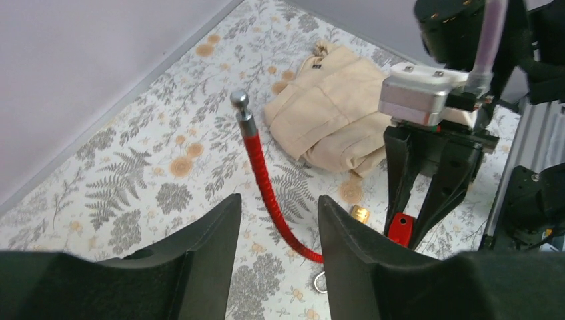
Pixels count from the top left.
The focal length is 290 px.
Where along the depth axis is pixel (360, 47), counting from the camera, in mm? 684 mm
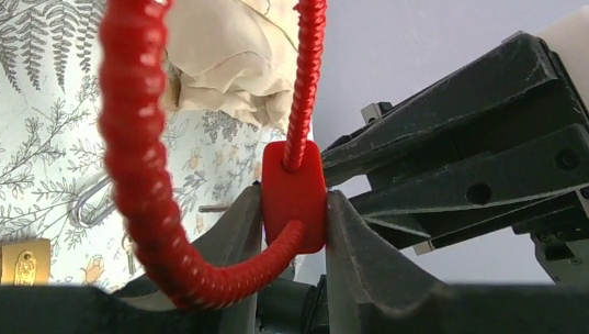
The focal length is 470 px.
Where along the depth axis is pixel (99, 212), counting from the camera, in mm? 328 mm
